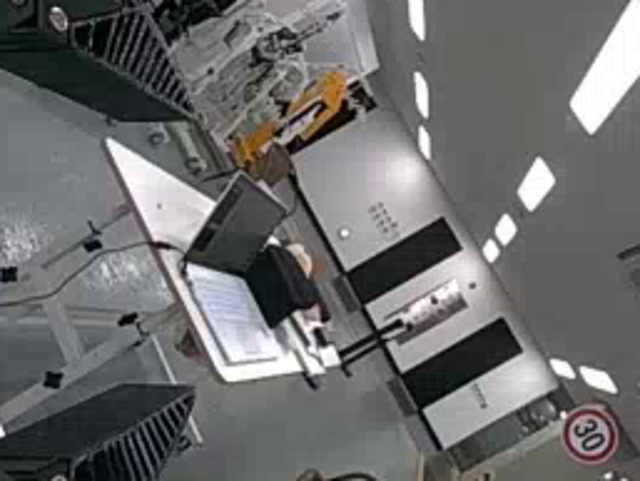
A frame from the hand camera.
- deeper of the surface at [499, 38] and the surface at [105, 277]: surface at [499, 38]
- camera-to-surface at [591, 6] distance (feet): 9.5
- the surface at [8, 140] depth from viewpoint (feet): 8.0
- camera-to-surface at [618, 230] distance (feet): 13.2
